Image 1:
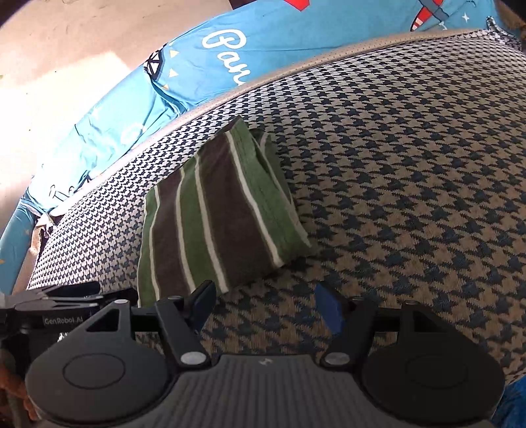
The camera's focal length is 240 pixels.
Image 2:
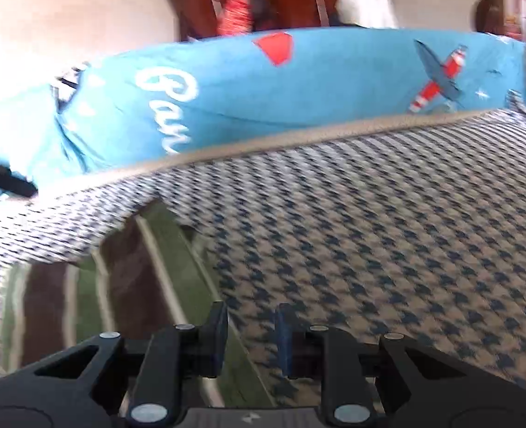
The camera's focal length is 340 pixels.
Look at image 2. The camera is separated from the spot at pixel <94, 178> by 44.3 cm.
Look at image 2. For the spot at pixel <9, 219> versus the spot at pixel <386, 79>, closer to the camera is the spot at pixel <9, 219>.
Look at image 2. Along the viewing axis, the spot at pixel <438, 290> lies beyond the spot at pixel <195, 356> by 14.4 cm.
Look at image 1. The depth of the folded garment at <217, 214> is 21.4 cm.
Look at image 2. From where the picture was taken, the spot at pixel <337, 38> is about 47.5 cm away.
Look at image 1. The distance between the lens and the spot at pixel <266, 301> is 17.9 cm.
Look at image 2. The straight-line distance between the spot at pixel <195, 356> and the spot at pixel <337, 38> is 51.5 cm.
